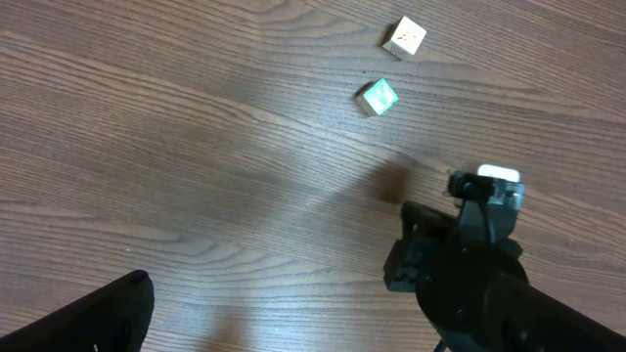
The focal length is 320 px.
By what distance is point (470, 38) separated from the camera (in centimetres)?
37.8

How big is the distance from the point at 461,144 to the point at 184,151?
1.080 ft

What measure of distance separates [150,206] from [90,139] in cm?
9.3

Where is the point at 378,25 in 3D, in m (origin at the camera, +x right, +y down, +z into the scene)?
(0.073, -0.172, 0.361)

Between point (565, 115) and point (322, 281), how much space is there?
1.251ft

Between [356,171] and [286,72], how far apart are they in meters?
0.139

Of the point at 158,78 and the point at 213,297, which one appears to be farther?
the point at 213,297

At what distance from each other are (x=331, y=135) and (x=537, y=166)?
0.280m

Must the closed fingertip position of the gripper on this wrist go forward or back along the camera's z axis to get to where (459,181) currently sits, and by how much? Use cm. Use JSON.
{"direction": "forward", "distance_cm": 16.2}

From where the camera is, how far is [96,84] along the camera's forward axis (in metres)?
0.327

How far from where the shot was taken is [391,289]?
28.5 centimetres

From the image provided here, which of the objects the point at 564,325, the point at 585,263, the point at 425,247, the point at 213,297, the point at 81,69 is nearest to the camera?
the point at 564,325

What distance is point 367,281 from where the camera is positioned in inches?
15.82

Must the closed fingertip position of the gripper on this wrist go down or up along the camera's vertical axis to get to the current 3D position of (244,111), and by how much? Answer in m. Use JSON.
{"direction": "up", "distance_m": 0.105}

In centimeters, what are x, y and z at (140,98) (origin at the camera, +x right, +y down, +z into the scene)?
(-18.4, -8.3, 33.5)

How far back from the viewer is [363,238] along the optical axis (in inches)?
15.48

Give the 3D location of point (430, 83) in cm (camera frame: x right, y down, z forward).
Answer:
(13.9, -11.1, 37.9)

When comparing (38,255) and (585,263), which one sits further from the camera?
(585,263)

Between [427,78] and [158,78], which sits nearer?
[158,78]

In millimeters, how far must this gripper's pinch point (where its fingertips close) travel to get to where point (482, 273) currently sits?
168

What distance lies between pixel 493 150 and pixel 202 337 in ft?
1.405

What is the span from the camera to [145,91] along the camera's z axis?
1.098ft

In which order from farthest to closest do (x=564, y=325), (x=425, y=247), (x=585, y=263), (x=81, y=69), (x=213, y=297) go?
(x=585, y=263)
(x=213, y=297)
(x=81, y=69)
(x=425, y=247)
(x=564, y=325)

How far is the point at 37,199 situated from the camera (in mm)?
334

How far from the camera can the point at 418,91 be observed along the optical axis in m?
0.378

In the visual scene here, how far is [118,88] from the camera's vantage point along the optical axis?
33.1 centimetres

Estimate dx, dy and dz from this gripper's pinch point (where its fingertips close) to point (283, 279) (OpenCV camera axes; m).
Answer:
(-0.037, 0.091, 0.290)
